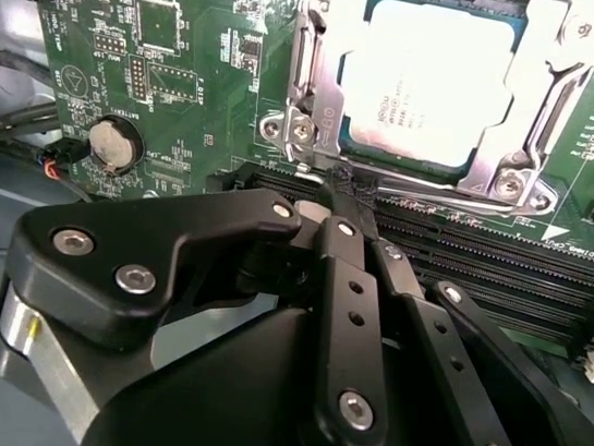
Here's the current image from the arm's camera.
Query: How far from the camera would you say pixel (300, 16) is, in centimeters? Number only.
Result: 12.9
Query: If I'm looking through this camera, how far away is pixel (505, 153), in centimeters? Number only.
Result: 12.9
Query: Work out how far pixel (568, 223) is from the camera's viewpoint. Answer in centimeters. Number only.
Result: 13.9
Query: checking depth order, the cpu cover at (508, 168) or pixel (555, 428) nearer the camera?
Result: pixel (555, 428)
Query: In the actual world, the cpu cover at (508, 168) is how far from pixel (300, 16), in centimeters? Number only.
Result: 7.8
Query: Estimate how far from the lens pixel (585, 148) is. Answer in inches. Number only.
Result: 4.9
